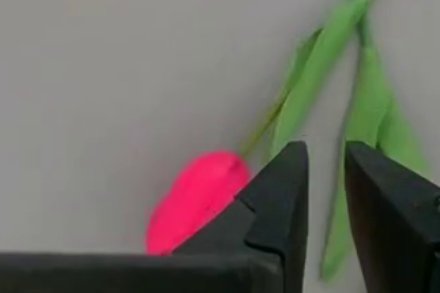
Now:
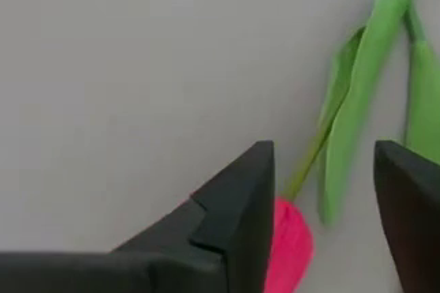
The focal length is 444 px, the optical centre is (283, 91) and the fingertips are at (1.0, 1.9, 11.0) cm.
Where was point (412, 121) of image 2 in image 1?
[353, 110]
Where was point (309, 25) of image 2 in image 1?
[278, 20]
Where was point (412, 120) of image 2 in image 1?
[353, 109]
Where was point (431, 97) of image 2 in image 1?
[372, 92]
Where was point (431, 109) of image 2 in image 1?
[370, 101]
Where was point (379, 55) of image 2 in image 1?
[332, 53]
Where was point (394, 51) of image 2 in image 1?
[345, 51]
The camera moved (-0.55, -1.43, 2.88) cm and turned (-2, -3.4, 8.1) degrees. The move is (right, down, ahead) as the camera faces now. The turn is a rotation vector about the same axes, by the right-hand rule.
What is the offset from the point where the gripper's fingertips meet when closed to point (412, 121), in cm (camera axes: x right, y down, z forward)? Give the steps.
Same point in image 1: (353, 110)
Lens distortion: small
With the camera's turn undone = (353, 110) rotated by (2, 3.4, -8.1) degrees = (381, 83)
Parallax in y = 83 − 121 = -38 px
Pixels from centre = 83 − 91 = -8 px
Depth = (focal length × move down − pixels from centre × move ahead) ÷ parallax = (444 × (-1.43) − (-8) × 2.88) ÷ (-38) = (-634.92 − (-23.04)) ÷ (-38) = -611.88 ÷ (-38) = 16.1 cm
Right of the camera = (x − centre x) × depth ÷ focal length = (412 − 283) × 16.1 ÷ 444 = 4.7 cm
Down from the camera = (y − centre y) × depth ÷ focal length = (121 − 91) × 16.1 ÷ 444 = 1.1 cm
From the fingertips = (right, down, depth) − fingertips = (4.7, 1.1, 16.1) − (1.0, 1.9, 11.0) = (3.7, -0.8, 5.1) cm
Between the fingers? no
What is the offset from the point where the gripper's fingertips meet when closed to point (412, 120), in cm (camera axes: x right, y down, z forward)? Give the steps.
Same point in image 1: (353, 109)
Lens distortion: small
With the camera's turn undone = (353, 109) rotated by (2, 3.4, -8.1) degrees = (381, 82)
Parallax in y = 82 − 120 = -38 px
Pixels from centre = 82 − 91 = -9 px
Depth = (focal length × move down − pixels from centre × move ahead) ÷ parallax = (444 × (-1.43) − (-9) × 2.88) ÷ (-38) = (-634.92 − (-25.92)) ÷ (-38) = -609 ÷ (-38) = 16.0 cm
Right of the camera = (x − centre x) × depth ÷ focal length = (412 − 283) × 16.0 ÷ 444 = 4.6 cm
Down from the camera = (y − centre y) × depth ÷ focal length = (120 − 91) × 16.0 ÷ 444 = 1.0 cm
From the fingertips = (right, down, depth) − fingertips = (4.6, 1.0, 16.0) − (1.0, 1.9, 11.0) = (3.6, -0.9, 5.0) cm
Between the fingers? no
